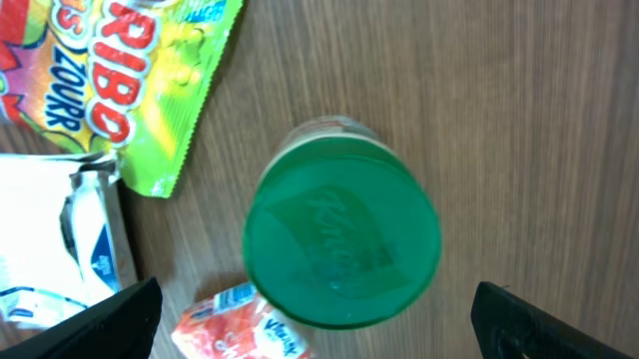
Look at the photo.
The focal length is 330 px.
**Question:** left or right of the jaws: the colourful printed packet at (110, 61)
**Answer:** Left for the colourful printed packet at (110, 61).

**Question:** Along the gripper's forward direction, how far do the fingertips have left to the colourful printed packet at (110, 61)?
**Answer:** 0.085 meters in the pointing direction.

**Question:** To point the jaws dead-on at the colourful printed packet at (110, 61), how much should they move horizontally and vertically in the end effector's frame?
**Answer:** Shift 0.096 meters left and 0.059 meters up.

